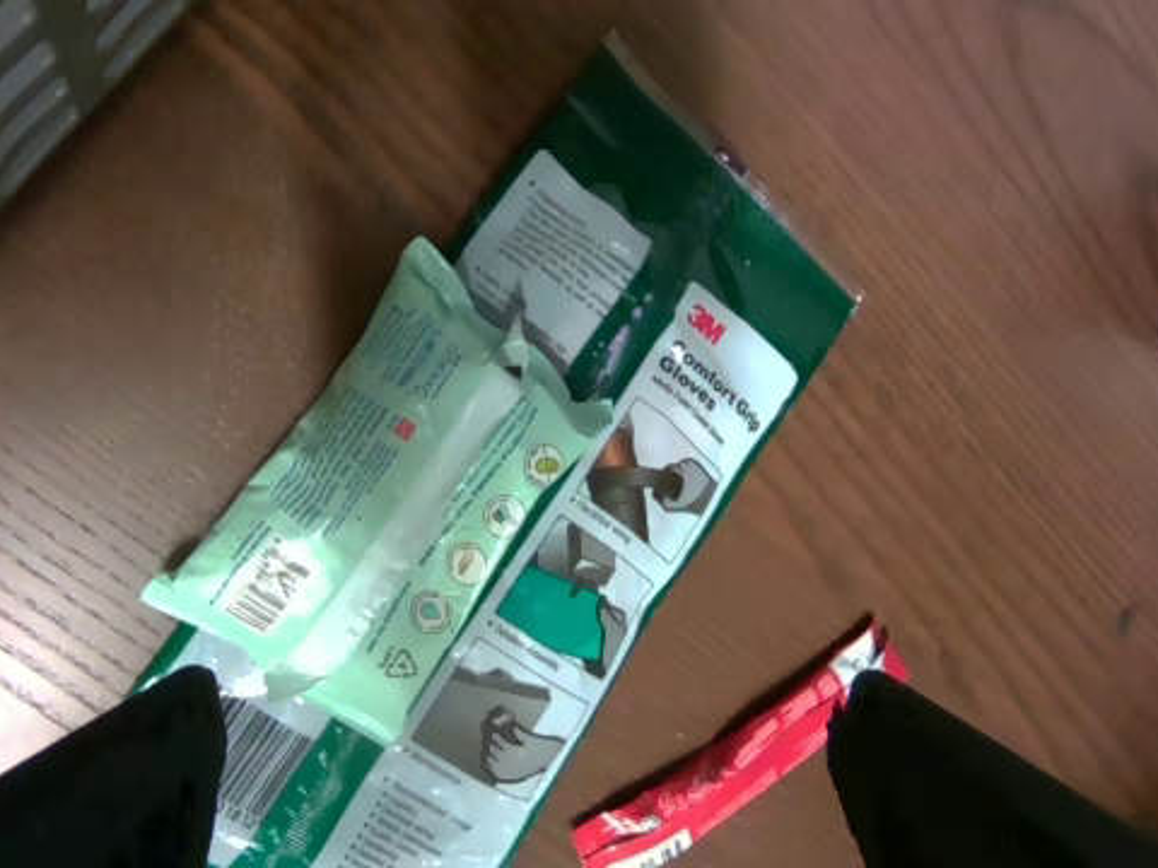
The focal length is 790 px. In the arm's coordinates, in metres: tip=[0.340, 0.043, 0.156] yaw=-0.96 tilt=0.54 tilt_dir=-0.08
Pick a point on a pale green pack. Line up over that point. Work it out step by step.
Pale green pack: pixel (334, 577)
Spot straight below the gripper: (351, 535)
Error right in the image ≈ -0.004 m
Error up in the image ≈ -0.012 m
Image right, in the arm's axes = (cos(yaw), sin(yaw)) = (cos(-0.96), sin(-0.96)) = (0.574, -0.819)
Image up, in the arm's axes = (-sin(yaw), cos(yaw)) = (0.819, 0.574)
Move = error right · image right + error up · image up = -0.004 · (0.574, -0.819) + (-0.012) · (0.819, 0.574) = (-0.012, -0.004) m
Target = tip + move = (0.340, 0.043) + (-0.012, -0.004) = (0.328, 0.039) m
Distance to move = √((-0.012)² + (-0.004)²) = 0.013 m
Lined up before the move (within 0.02 m)? 0.013 < 0.02, so yes
